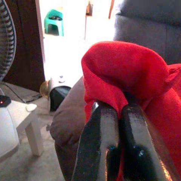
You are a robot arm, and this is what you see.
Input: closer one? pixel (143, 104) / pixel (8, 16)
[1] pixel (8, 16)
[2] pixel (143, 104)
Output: 2
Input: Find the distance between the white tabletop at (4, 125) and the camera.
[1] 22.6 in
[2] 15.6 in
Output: 1
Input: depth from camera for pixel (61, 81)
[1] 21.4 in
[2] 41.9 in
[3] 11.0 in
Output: 2
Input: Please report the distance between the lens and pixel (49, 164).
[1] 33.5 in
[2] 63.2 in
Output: 1
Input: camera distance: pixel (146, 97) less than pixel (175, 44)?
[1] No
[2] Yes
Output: 2
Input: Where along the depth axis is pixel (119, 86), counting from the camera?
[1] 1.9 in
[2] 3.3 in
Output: 2
